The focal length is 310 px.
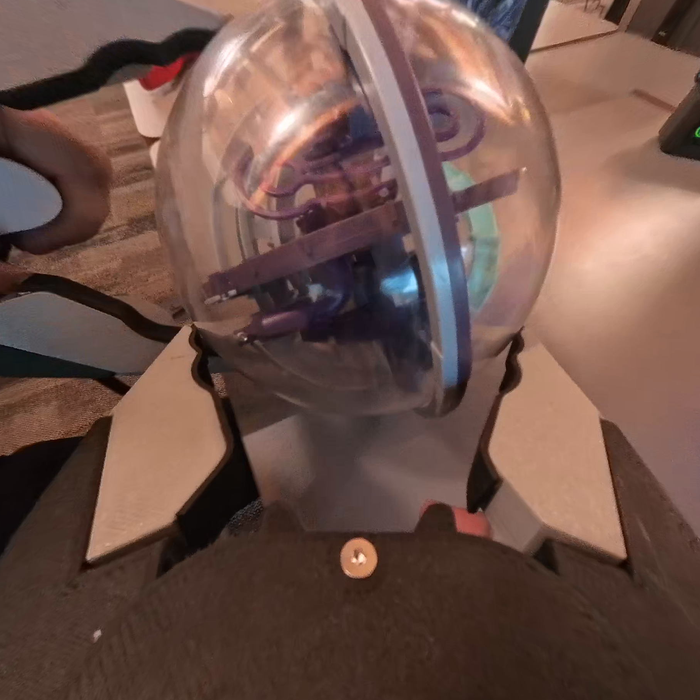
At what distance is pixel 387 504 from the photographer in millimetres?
168

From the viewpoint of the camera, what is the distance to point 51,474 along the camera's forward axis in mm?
322

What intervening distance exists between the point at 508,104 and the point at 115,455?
0.432ft

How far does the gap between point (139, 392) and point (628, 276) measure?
1.086ft

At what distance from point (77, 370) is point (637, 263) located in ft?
1.236

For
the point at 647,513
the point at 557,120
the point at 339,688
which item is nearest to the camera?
the point at 339,688

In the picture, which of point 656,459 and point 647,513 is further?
point 656,459

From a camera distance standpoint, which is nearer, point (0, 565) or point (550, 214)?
point (0, 565)

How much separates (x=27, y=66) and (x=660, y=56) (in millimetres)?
751

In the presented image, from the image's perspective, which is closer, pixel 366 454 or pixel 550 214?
pixel 550 214

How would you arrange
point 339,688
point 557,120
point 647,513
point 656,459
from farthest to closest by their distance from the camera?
point 557,120, point 656,459, point 647,513, point 339,688

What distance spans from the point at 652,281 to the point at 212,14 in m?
0.322

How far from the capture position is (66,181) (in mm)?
128

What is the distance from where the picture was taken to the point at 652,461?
6.93 inches

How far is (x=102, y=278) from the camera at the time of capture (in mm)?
1247

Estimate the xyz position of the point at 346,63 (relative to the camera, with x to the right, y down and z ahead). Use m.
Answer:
(-0.001, -0.066, 0.070)

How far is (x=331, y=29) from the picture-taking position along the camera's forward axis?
0.233ft

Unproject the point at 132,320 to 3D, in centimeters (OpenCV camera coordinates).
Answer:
(-9.0, -1.2, 13.2)

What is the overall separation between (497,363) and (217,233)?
0.610 feet

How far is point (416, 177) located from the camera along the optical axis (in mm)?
63

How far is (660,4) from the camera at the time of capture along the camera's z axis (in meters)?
0.513

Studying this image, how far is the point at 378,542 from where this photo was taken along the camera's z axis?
5.2 cm

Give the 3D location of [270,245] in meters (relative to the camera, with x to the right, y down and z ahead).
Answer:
(-0.021, -0.028, 0.085)
